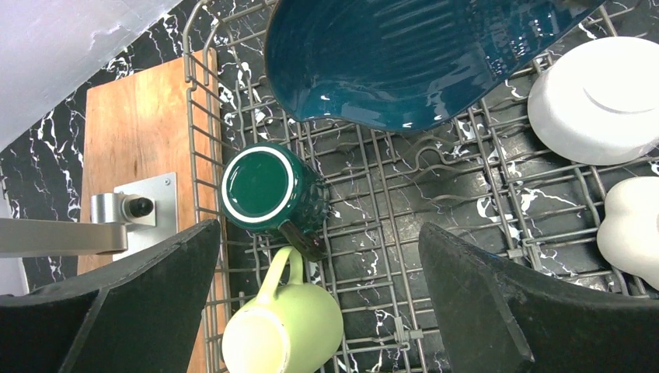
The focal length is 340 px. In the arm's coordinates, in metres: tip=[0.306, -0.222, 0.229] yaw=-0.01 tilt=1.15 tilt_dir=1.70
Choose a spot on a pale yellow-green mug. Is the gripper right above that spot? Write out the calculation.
Pale yellow-green mug: pixel (282, 336)
Going straight down, the gripper lands at: (378, 255)
Offset right in the image ≈ -0.057 m
Offset up in the image ≈ -0.063 m
Image right, in the arm's axes = (cos(yaw), sin(yaw)) = (cos(-0.01), sin(-0.01)) = (1.000, -0.010)
Image up, in the arm's axes = (-sin(yaw), cos(yaw)) = (0.010, 1.000)
Move = offset right × image right + offset up × image up = -0.057 × (1.000, -0.010) + (-0.063) × (0.010, 1.000) = (-0.058, -0.062) m
Target = tip + move = (0.306, -0.222) + (-0.058, -0.062) = (0.248, -0.284) m
Distance to move = √((-0.058)² + (-0.062)²) = 0.085 m
Lined up (within 0.02 m)? 0.085 ≥ 0.02, so no
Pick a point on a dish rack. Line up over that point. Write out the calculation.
Dish rack: pixel (470, 176)
Going straight down, the gripper lands at: (378, 255)
Offset right in the image ≈ 0.095 m
Offset up in the image ≈ 0.076 m
Image right, in the arm's axes = (cos(yaw), sin(yaw)) = (cos(-0.01), sin(-0.01)) = (1.000, -0.010)
Image up, in the arm's axes = (-sin(yaw), cos(yaw)) = (0.010, 1.000)
Move = offset right × image right + offset up × image up = 0.095 × (1.000, -0.010) + 0.076 × (0.010, 1.000) = (0.096, 0.075) m
Target = tip + move = (0.306, -0.222) + (0.096, 0.075) = (0.402, -0.147) m
Distance to move = √(0.096² + 0.075²) = 0.122 m
Lined up already (within 0.02 m)? 0.122 ≥ 0.02, so no
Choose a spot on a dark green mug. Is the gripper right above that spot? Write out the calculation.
Dark green mug: pixel (275, 193)
Going straight down, the gripper lands at: (378, 255)
Offset right in the image ≈ -0.074 m
Offset up in the image ≈ 0.048 m
Image right, in the arm's axes = (cos(yaw), sin(yaw)) = (cos(-0.01), sin(-0.01)) = (1.000, -0.010)
Image up, in the arm's axes = (-sin(yaw), cos(yaw)) = (0.010, 1.000)
Move = offset right × image right + offset up × image up = -0.074 × (1.000, -0.010) + 0.048 × (0.010, 1.000) = (-0.074, 0.049) m
Target = tip + move = (0.306, -0.222) + (-0.074, 0.049) = (0.232, -0.173) m
Distance to move = √((-0.074)² + 0.049²) = 0.089 m
Lined up (within 0.02 m)? 0.089 ≥ 0.02, so no
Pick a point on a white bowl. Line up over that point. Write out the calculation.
White bowl: pixel (594, 97)
Going straight down, the gripper lands at: (378, 255)
Offset right in the image ≈ 0.183 m
Offset up in the image ≈ 0.116 m
Image right, in the arm's axes = (cos(yaw), sin(yaw)) = (cos(-0.01), sin(-0.01)) = (1.000, -0.010)
Image up, in the arm's axes = (-sin(yaw), cos(yaw)) = (0.010, 1.000)
Move = offset right × image right + offset up × image up = 0.183 × (1.000, -0.010) + 0.116 × (0.010, 1.000) = (0.184, 0.114) m
Target = tip + move = (0.306, -0.222) + (0.184, 0.114) = (0.490, -0.108) m
Distance to move = √(0.184² + 0.114²) = 0.216 m
Lined up already (within 0.02 m)? 0.216 ≥ 0.02, so no
